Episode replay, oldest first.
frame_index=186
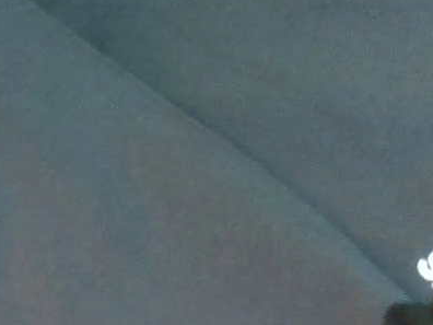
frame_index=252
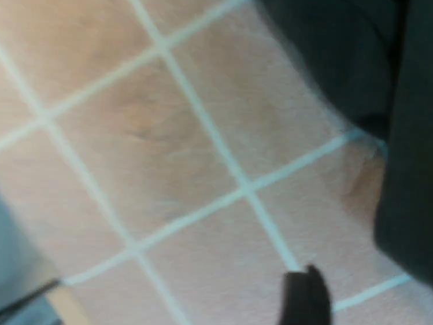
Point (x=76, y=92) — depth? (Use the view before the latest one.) Roughly 33.8 cm
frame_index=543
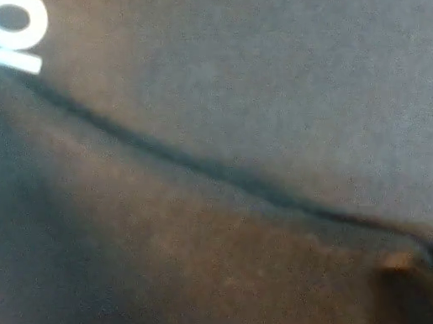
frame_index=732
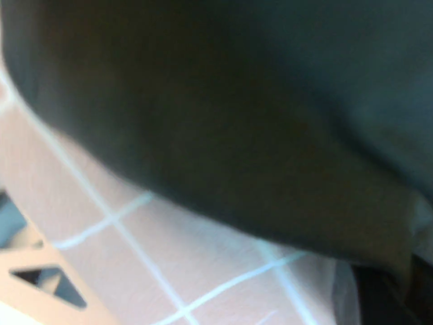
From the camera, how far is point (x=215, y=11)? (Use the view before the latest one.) Roughly 10.6 cm
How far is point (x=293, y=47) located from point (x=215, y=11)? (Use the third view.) Roughly 1.3 cm
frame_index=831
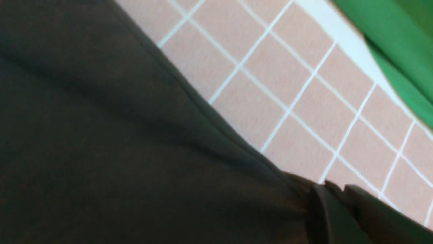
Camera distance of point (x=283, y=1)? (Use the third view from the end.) Roughly 10.6 cm
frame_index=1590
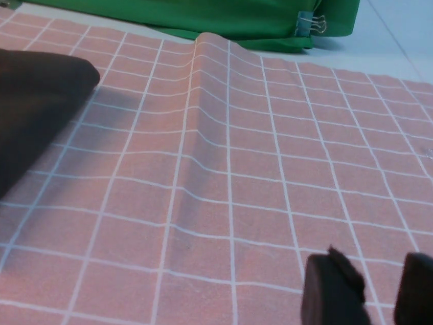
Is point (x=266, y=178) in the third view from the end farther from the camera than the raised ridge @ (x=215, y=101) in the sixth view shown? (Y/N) N
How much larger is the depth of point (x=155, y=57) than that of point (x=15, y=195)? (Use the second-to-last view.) Roughly 4.0 cm
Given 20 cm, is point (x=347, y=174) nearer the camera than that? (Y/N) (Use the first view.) N
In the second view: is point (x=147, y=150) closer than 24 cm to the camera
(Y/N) Y
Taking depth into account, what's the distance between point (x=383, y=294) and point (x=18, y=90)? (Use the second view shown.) Roughly 12.8 cm
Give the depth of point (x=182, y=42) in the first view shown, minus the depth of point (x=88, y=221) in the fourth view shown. 19.8 cm
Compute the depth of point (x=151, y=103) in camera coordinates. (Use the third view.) Roughly 11.4 cm
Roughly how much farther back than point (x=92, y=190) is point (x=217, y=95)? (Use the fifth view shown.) Roughly 3.8 cm
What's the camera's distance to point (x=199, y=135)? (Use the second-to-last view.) Roughly 18.9 cm
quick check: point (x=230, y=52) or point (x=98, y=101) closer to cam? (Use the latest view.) Point (x=98, y=101)
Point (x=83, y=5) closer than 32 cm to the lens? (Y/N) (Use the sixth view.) N
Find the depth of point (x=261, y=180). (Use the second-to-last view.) Roughly 19.5 cm
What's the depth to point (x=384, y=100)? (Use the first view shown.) Roughly 33.6 cm
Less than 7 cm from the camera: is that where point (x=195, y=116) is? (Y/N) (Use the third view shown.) N
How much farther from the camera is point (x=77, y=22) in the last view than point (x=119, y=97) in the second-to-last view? 43.1 cm
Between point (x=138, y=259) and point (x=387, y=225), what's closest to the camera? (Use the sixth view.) Point (x=138, y=259)
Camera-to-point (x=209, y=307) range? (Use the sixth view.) Roughly 28.1 cm
